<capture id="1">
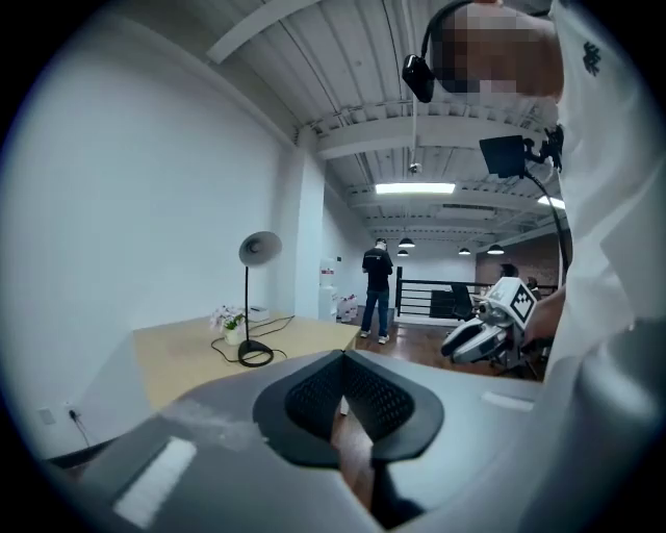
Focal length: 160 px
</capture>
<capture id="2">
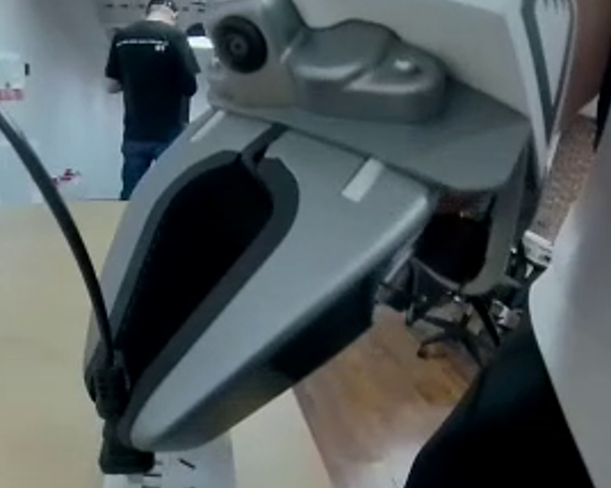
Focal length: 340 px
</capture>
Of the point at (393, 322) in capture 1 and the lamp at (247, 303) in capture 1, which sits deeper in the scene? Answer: the point at (393, 322) in capture 1
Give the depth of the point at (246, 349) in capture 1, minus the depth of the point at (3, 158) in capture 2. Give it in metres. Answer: -0.66 m
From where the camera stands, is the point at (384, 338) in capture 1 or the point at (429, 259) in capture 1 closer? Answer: the point at (384, 338) in capture 1
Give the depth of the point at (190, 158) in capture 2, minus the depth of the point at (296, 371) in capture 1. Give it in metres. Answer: 0.06 m
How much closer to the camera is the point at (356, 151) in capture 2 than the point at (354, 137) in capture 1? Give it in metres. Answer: 1.44 m
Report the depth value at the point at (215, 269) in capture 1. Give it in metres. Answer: 0.99 m
